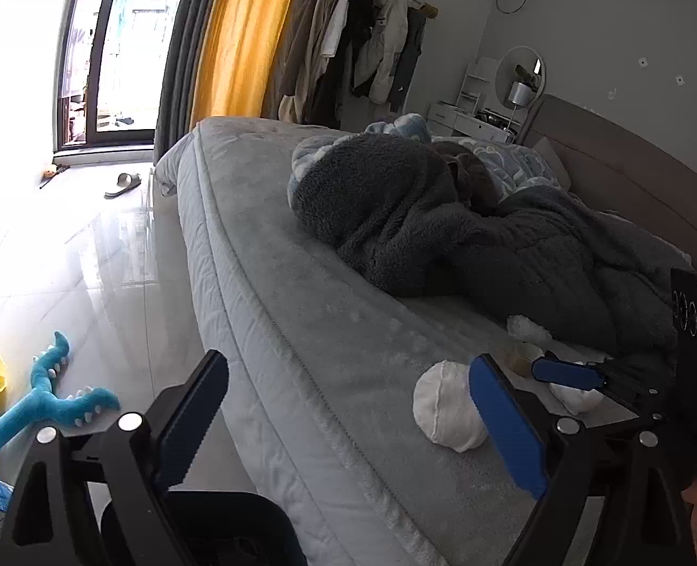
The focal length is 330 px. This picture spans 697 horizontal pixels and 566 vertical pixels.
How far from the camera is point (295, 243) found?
0.438 m

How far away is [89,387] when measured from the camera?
21.97 inches

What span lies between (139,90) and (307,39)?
1.122 m

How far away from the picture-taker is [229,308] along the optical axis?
15.89 inches

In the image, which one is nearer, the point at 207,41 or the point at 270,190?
the point at 270,190

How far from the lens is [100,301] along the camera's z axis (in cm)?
77.3

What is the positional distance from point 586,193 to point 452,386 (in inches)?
75.08

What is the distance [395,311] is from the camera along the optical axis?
372mm

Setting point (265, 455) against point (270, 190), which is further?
point (270, 190)

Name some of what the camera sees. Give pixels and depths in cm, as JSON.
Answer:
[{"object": "grey quilted mattress", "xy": [296, 339], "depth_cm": 31.5}]

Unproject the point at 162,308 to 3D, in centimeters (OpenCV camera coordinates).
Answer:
(-53.4, 7.8, 83.8)

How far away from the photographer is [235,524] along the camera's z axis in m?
0.274

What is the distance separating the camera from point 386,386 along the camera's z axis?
0.921 ft

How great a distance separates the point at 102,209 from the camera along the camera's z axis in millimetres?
1121

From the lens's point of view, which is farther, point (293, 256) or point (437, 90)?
point (437, 90)

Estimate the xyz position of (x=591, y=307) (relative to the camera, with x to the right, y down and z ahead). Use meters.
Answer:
(0.383, 0.044, 0.415)

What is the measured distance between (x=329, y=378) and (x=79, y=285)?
96.7 cm

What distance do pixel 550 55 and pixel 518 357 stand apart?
2.521 metres
